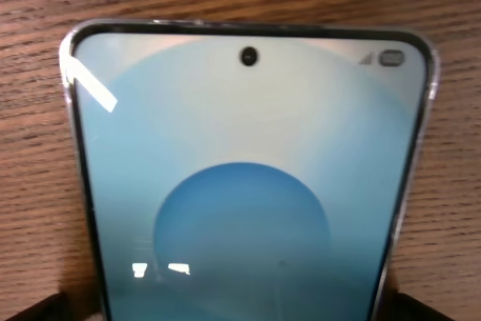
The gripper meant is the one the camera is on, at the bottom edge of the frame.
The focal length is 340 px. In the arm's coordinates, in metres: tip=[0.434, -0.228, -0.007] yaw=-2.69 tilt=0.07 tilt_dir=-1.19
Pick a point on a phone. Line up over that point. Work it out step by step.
Phone: pixel (247, 122)
Going straight down, the gripper lands at: (229, 311)
Error right in the image ≈ 0.004 m
Error up in the image ≈ 0.054 m
Image right, in the arm's axes = (cos(yaw), sin(yaw)) = (cos(-2.69), sin(-2.69)) = (-0.900, -0.436)
Image up, in the arm's axes = (-sin(yaw), cos(yaw)) = (0.436, -0.900)
Move = error right · image right + error up · image up = 0.004 · (-0.900, -0.436) + 0.054 · (0.436, -0.900) = (0.020, -0.050) m
Target = tip + move = (0.434, -0.228) + (0.020, -0.050) = (0.454, -0.278) m
Distance to move = √(0.020² + (-0.050)²) = 0.054 m
Lined up to begin with (within 0.02 m)? 0.054 ≥ 0.02, so no
